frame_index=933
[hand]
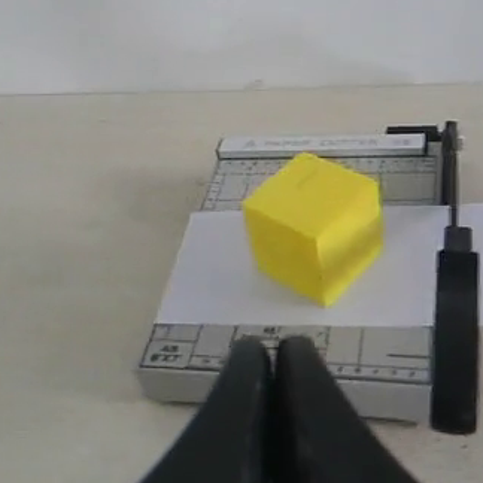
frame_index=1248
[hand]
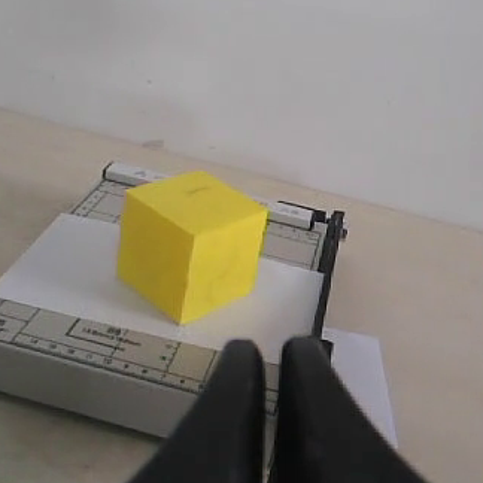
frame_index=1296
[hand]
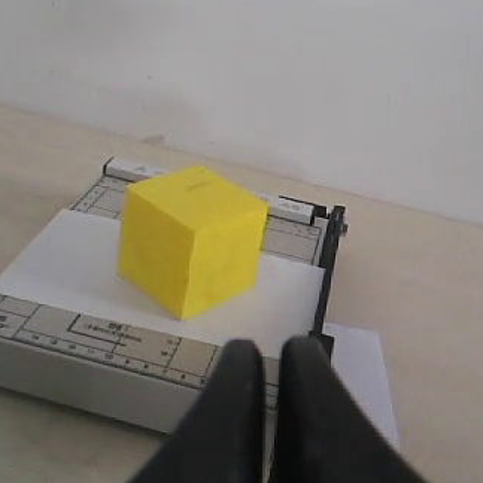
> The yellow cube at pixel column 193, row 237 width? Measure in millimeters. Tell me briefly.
Approximately 83 millimeters.
